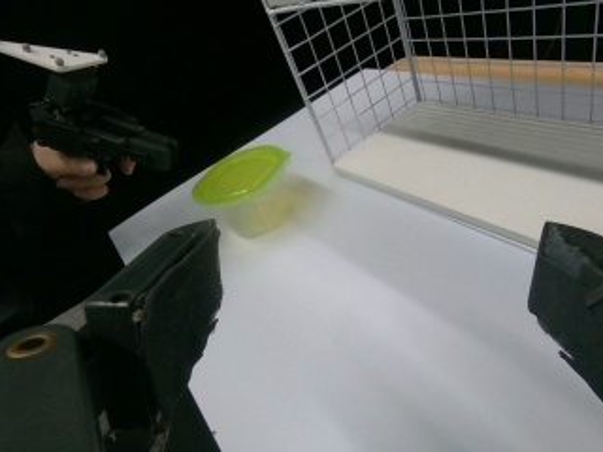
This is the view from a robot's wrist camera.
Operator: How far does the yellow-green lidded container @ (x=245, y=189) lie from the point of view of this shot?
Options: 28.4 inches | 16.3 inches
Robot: 16.3 inches
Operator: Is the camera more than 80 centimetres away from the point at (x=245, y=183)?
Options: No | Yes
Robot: No
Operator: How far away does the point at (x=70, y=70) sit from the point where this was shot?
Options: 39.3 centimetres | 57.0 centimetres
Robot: 39.3 centimetres
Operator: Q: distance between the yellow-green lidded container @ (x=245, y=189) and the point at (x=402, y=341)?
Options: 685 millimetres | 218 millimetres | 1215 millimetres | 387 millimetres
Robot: 218 millimetres
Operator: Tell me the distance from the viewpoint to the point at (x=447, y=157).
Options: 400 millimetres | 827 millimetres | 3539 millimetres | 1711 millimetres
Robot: 400 millimetres
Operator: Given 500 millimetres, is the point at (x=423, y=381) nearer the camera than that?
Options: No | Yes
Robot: Yes
